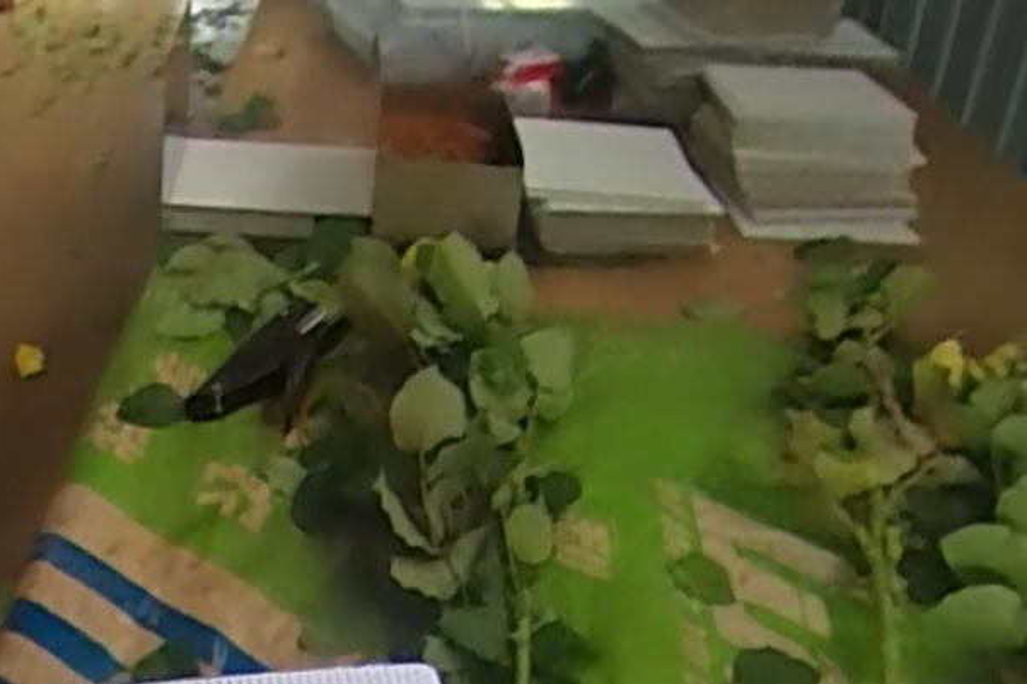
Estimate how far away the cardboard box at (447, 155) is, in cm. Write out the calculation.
Endpoints: (483, 83), (483, 250)
Actual span ≈ 15.4 cm
Apparent span = 250 - 83 = 167 px
Focal length ≈ 1190 px
Depth = focal length * actual span / apparent span = 1190 * 15.4 / 167 = 109.7 cm
